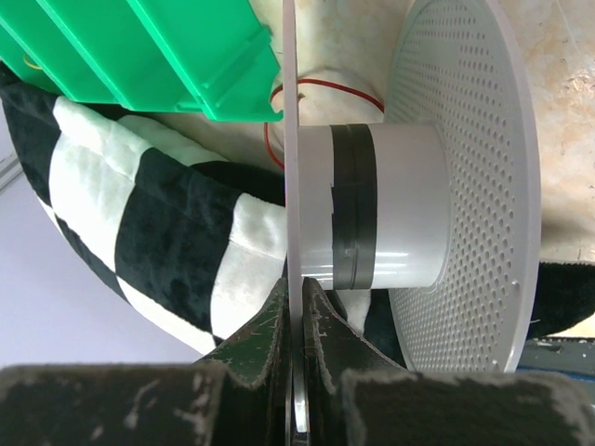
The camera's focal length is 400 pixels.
> What depth does the camera see point x=7, y=281 at (centimetres)? Just the number.
76.3
> What depth does the camera see point x=8, y=252 at (centimetres)? Just the number.
77.5
> What depth does the camera see point x=56, y=260 at (centimetres)? Just the number.
79.5
